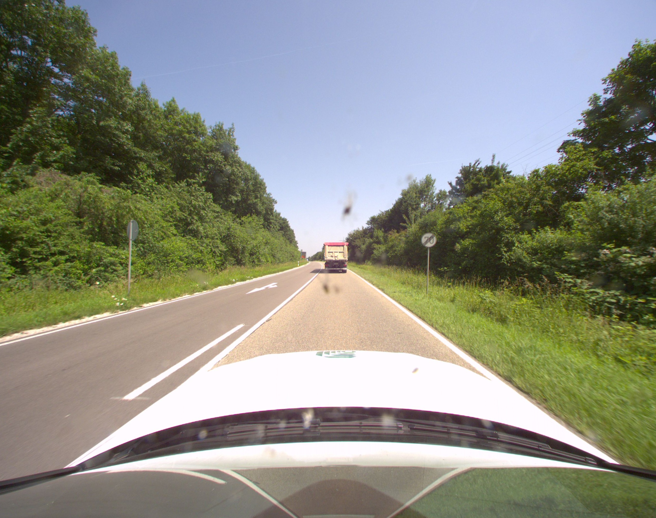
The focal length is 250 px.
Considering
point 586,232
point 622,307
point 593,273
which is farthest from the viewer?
point 586,232

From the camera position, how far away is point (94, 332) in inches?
201

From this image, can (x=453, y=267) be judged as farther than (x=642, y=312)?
Yes

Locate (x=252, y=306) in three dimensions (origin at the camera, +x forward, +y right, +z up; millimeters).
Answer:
(7985, -2592, -1572)

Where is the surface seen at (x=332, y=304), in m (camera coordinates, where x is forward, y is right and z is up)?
(8.21, -0.02, -1.57)

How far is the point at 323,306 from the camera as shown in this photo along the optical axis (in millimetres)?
7861

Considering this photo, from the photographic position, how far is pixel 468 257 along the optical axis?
43.0 feet

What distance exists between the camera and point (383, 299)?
30.8 feet

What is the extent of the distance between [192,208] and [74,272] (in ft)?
40.9

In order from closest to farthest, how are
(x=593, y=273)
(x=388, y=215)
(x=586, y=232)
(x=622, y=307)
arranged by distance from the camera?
(x=622, y=307) < (x=593, y=273) < (x=586, y=232) < (x=388, y=215)

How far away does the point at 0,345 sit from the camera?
4362 millimetres

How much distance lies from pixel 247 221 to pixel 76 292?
103 ft

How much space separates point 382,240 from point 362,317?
4076 centimetres

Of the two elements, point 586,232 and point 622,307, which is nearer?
point 622,307

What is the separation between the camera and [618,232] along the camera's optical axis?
688 centimetres

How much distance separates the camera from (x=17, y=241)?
376 inches

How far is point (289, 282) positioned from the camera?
16.2m

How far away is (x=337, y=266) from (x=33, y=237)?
21046 millimetres

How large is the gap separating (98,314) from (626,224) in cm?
1487

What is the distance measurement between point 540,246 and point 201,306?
12134mm

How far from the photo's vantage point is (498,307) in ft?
21.1

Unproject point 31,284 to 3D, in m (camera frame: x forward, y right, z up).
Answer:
(9.01, -11.07, -0.99)

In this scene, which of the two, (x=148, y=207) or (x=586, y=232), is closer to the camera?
(x=586, y=232)
